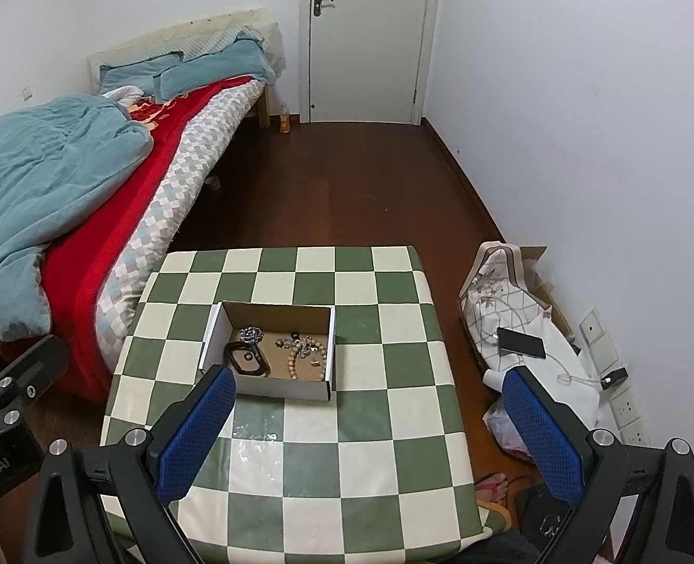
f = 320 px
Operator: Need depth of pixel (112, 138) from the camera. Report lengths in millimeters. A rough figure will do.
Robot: 725 mm
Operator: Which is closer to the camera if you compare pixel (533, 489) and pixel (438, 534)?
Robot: Pixel (438, 534)
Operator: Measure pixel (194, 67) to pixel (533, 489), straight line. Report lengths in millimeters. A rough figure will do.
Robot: 2574 mm
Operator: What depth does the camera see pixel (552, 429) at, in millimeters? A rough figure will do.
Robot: 71 mm
